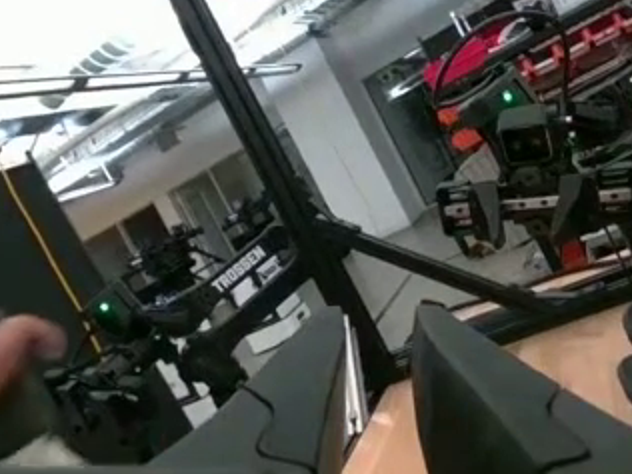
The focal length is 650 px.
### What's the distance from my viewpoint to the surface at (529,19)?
212.9 cm.

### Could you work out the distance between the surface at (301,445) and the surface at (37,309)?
240.2 cm.

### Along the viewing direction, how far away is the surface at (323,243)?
81.8 cm.

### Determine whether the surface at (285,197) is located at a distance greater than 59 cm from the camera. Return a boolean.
True

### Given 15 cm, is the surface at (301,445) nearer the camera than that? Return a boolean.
True

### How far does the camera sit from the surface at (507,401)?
7.1 cm.

